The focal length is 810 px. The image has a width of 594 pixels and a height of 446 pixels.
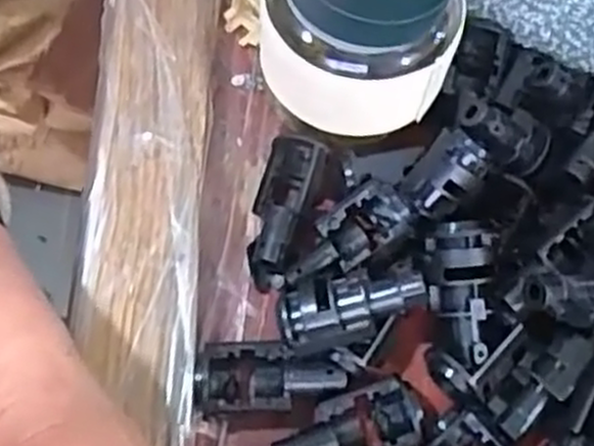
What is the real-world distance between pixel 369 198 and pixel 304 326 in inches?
2.19

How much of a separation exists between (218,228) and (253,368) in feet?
0.20

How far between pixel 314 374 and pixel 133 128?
0.12 metres

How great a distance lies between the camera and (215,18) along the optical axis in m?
0.36

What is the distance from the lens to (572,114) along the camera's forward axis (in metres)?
0.32

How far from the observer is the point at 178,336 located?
304 millimetres

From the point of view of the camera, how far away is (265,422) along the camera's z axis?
1.011 feet

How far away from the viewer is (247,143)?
0.35 meters

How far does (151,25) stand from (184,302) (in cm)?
12.2

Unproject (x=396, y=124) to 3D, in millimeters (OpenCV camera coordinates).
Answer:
(40, -39, 315)

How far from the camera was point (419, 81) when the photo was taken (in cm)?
29.3

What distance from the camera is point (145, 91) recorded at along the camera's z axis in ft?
1.10

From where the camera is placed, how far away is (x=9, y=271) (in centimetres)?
25.8

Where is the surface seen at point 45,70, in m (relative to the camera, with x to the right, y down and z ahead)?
(-0.208, -0.129, 0.679)

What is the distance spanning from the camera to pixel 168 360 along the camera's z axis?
0.30 metres

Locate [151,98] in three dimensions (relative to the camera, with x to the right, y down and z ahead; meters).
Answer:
(-0.059, -0.052, 0.334)
